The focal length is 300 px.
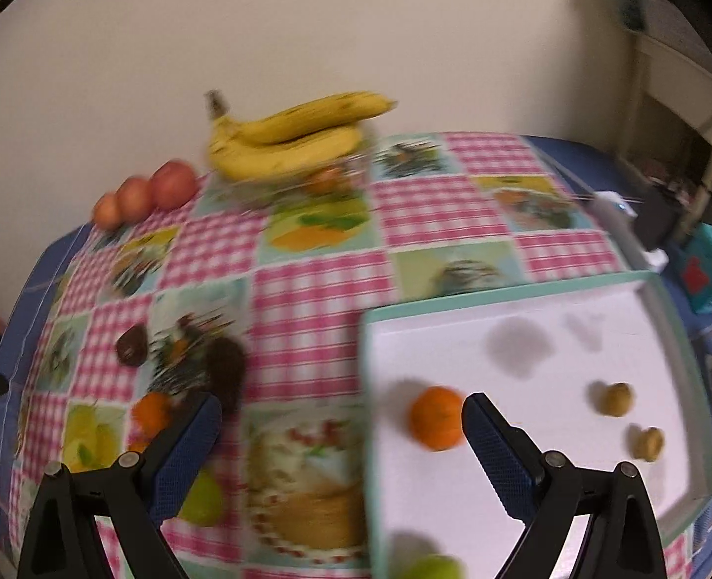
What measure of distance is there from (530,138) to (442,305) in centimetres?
38.7

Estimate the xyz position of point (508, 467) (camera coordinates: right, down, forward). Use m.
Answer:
(0.046, 0.051, 0.070)

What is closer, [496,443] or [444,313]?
[496,443]

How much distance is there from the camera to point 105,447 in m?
0.176

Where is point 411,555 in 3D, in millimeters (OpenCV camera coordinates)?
(35, 153, 124)

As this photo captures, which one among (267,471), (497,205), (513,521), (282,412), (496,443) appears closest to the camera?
(496,443)

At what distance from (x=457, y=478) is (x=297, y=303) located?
17.6 cm

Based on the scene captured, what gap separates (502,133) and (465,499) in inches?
18.48

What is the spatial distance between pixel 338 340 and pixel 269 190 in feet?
0.593

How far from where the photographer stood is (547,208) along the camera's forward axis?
0.274 m

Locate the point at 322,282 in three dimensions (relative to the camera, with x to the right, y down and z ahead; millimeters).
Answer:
(-28, -6, 248)

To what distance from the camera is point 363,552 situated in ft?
0.428

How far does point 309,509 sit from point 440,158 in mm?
395

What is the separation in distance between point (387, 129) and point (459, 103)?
0.116 m

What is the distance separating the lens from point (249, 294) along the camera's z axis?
253 mm

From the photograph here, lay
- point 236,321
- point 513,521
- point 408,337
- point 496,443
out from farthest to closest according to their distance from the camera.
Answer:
point 236,321
point 408,337
point 513,521
point 496,443

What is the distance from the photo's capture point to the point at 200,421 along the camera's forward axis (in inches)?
3.28

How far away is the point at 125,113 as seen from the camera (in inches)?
12.49

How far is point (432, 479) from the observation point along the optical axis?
15.2 cm

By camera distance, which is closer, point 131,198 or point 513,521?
point 513,521

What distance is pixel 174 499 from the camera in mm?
58

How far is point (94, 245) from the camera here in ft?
1.233

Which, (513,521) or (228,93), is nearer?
(513,521)
